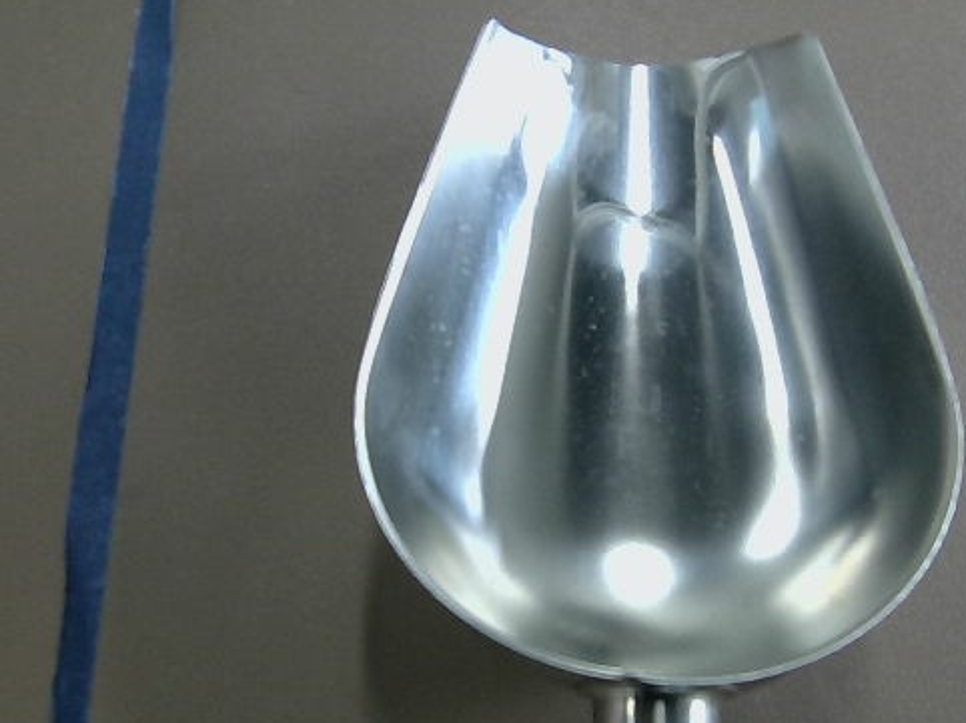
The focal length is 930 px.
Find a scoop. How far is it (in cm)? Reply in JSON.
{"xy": [658, 431], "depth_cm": 17.4}
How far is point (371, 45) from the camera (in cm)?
22.2
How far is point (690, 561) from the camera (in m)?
0.16
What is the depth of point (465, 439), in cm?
16.7
